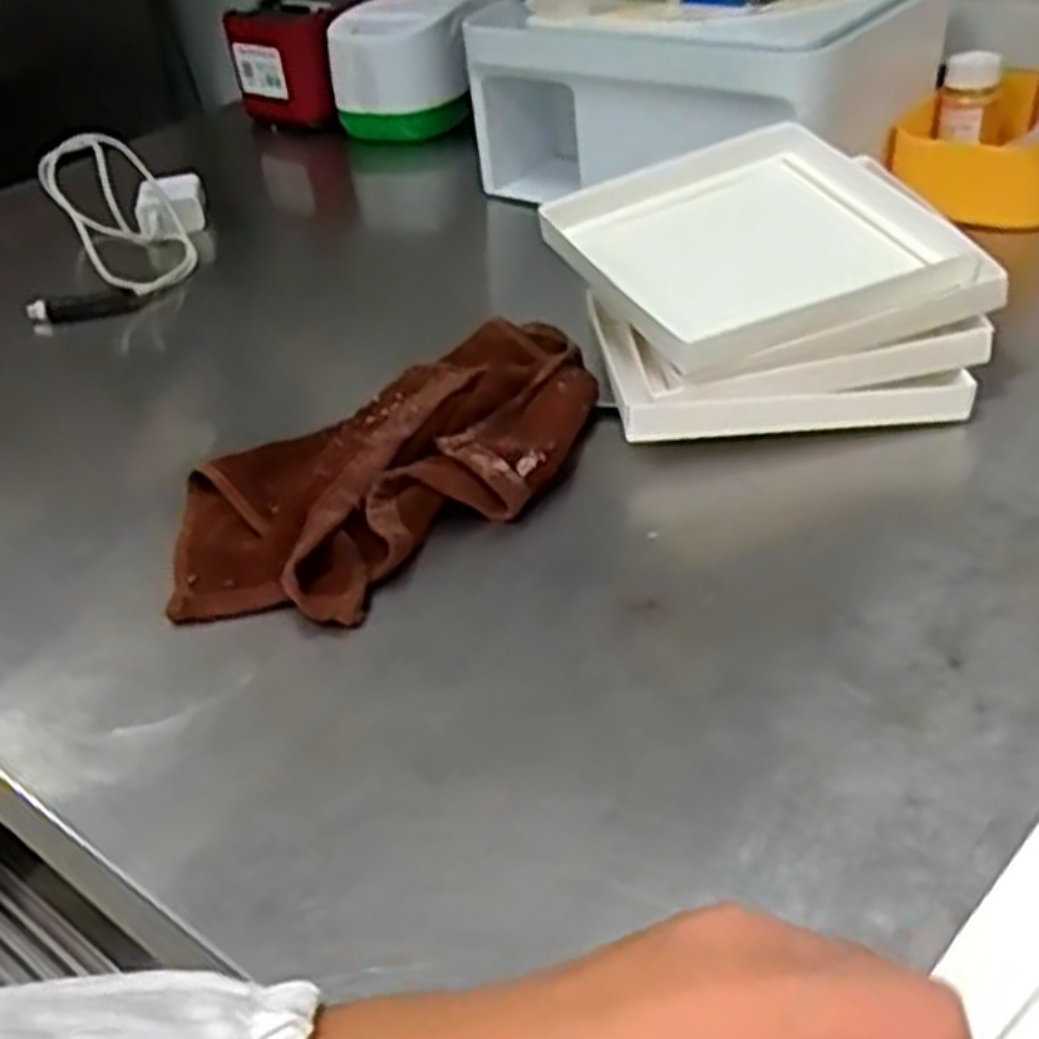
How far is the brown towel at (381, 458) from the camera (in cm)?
58.0
